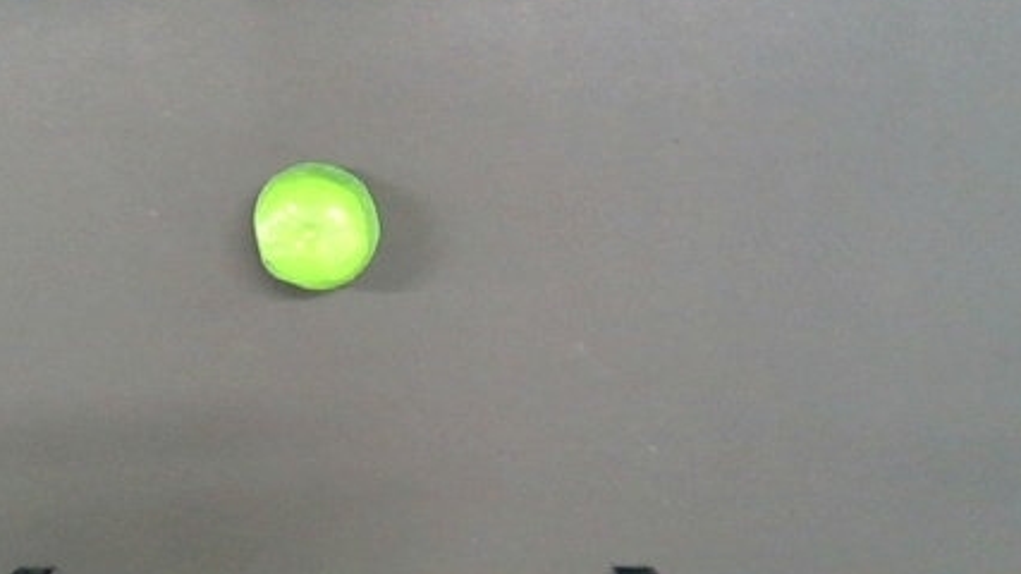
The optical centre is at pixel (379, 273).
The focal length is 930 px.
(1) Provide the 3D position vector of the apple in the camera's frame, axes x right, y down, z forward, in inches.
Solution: (-1.4, -1.1, 21.0)
